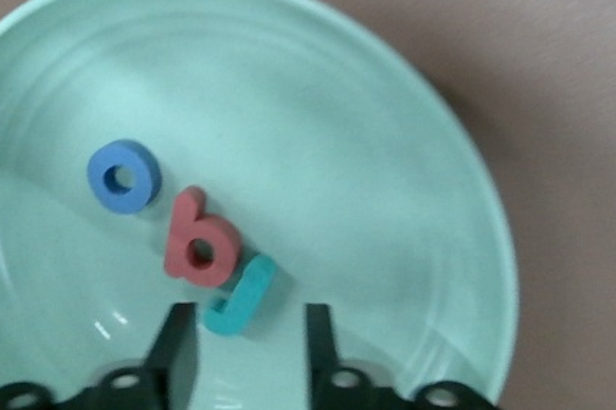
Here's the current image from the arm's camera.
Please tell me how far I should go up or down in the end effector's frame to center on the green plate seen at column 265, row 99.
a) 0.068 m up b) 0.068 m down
a) 0.068 m up
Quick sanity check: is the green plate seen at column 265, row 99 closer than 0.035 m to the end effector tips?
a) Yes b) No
b) No
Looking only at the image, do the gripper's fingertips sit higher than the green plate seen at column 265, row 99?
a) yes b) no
b) no
